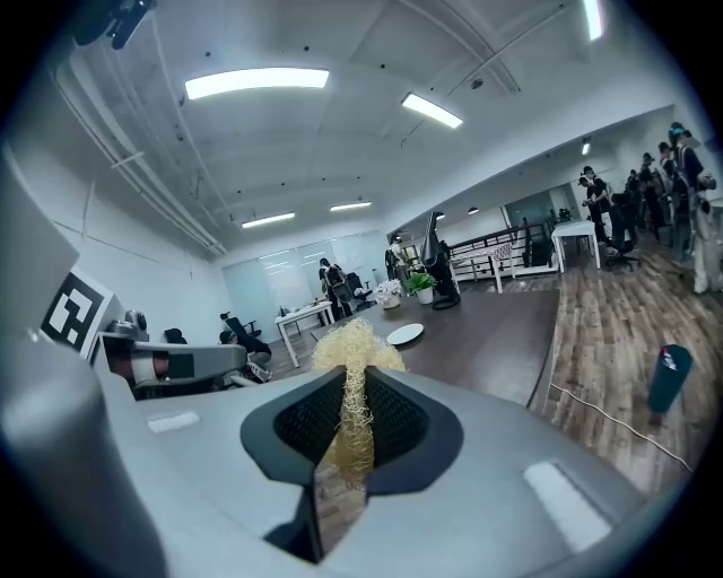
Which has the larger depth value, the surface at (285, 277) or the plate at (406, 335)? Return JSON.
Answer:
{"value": "surface at (285, 277)"}
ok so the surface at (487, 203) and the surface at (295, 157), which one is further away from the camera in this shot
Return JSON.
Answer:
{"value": "surface at (487, 203)"}
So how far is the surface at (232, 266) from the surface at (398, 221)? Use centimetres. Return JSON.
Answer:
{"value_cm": 505}
